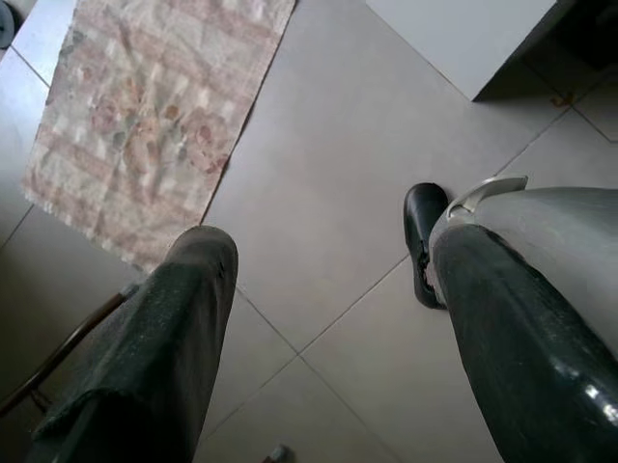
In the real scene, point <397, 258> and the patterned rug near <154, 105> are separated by 19.8 in, point to point.
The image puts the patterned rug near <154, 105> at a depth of 27.4 in.
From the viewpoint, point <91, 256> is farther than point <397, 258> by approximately 5.2 in.
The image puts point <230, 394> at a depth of 29.7 in.
